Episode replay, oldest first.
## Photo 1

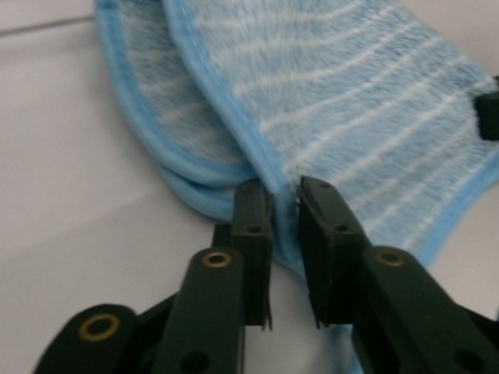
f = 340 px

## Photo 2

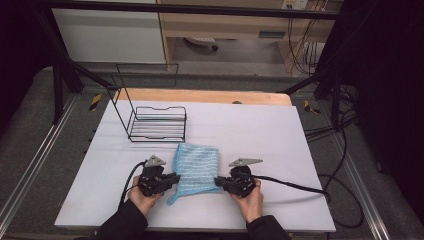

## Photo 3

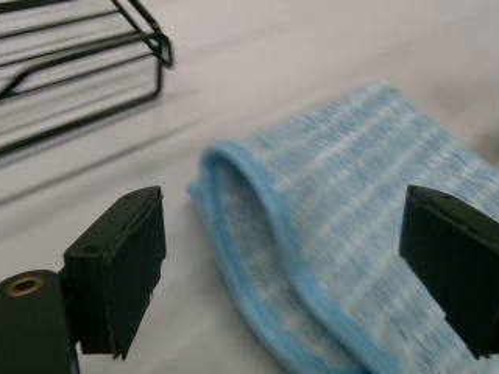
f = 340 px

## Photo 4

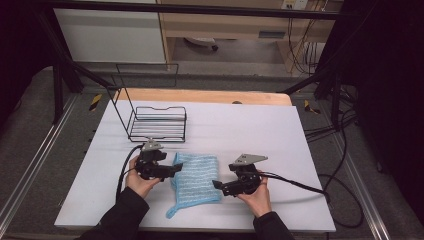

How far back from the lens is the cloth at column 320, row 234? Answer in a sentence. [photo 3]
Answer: The camera is 154 mm from the cloth at column 320, row 234.
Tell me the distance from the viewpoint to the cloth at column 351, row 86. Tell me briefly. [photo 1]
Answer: 155 mm.
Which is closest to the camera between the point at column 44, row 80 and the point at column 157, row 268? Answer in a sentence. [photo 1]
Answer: Pretty sure it's the point at column 157, row 268.
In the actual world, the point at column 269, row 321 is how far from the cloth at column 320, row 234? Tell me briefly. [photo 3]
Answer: About 45 mm.
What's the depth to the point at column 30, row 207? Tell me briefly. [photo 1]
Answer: Looks like 111 mm.
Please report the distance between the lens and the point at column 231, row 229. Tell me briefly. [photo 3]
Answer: 147 mm.
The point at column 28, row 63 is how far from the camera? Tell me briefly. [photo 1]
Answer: Roughly 135 mm from the viewpoint.
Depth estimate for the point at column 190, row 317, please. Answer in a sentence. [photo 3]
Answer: It's roughly 142 mm from the lens.
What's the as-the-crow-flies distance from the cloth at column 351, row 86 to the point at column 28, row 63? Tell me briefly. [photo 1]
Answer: Best guess: 137 mm.
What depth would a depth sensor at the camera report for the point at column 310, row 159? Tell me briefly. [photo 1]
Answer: 122 mm or so.
